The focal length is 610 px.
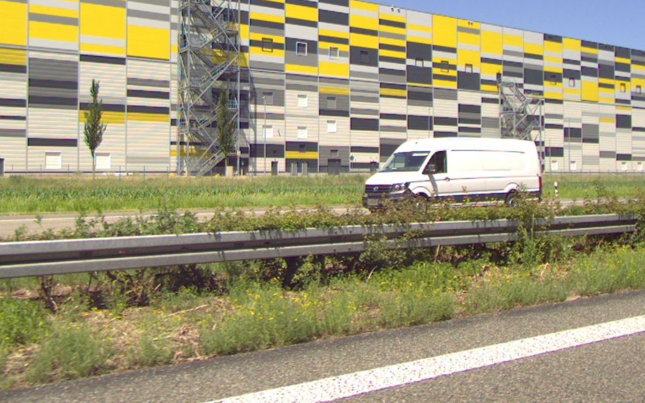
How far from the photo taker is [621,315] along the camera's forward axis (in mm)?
6345

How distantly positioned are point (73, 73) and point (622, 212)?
74.2 metres

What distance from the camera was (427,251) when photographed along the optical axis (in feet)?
26.7

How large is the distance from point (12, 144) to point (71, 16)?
57.1ft

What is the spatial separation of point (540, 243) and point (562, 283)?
201 cm

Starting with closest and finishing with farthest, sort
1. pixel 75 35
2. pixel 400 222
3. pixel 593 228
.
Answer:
pixel 400 222 → pixel 593 228 → pixel 75 35

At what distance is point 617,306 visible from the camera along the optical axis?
22.0ft

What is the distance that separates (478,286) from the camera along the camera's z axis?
6.75 m

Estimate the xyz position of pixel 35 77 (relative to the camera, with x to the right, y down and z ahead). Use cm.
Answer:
(-3537, -1464, 7100)

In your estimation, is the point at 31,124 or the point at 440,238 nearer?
the point at 440,238

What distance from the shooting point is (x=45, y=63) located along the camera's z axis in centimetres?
7154

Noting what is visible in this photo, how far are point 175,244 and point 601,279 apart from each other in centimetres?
507

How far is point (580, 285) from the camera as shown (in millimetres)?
7630

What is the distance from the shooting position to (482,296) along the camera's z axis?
660cm

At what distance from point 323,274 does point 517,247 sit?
9.58 ft

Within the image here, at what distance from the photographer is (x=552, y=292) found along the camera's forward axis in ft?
23.8

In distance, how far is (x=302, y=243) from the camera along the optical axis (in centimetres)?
706

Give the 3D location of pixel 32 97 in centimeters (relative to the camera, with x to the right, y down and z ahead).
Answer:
(-3567, -1215, 7066)

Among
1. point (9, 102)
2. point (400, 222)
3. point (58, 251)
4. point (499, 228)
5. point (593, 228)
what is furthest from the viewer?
point (9, 102)

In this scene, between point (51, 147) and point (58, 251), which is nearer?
point (58, 251)

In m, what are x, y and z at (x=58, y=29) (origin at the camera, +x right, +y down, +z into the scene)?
(-33.24, -20.77, 72.42)

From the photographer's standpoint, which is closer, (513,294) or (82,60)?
(513,294)

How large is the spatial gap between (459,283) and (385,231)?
1029 mm
